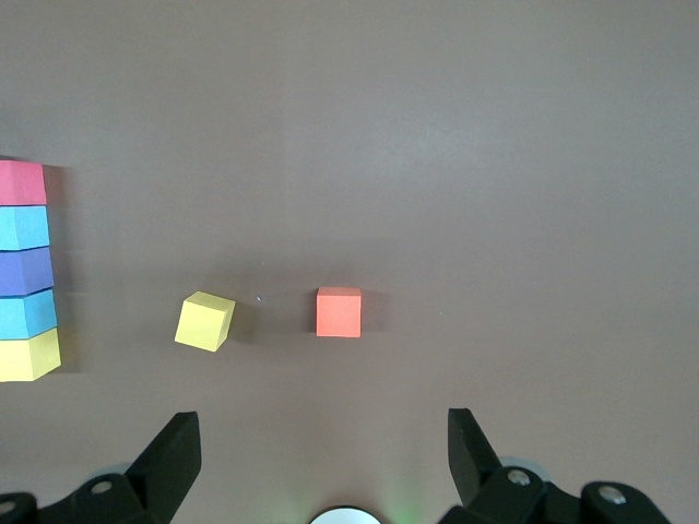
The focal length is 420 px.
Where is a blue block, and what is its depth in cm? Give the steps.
Location: (27, 316)
Endpoints: (23, 297), (30, 337)
Span in pixels = √((30 - 23)² + (337 - 297)²) = 41 px
True span ≈ 5.9 cm
Distance from the camera = focal length × true span / span in pixels = 420 × 5.9 / 41 = 60.4 cm
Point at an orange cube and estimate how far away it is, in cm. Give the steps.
Location: (339, 313)
Endpoints: (339, 287), (339, 336)
Span in pixels = 336 - 287 = 49 px
True span ≈ 7.1 cm
Distance from the camera = focal length × true span / span in pixels = 420 × 7.1 / 49 = 60.9 cm
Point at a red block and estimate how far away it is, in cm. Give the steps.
Location: (23, 188)
Endpoints: (23, 162), (23, 204)
Span in pixels = 204 - 162 = 42 px
True span ≈ 5.9 cm
Distance from the camera = focal length × true span / span in pixels = 420 × 5.9 / 42 = 59.0 cm
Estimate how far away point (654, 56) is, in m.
0.60
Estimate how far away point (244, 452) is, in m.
0.69
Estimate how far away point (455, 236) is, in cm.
63.8
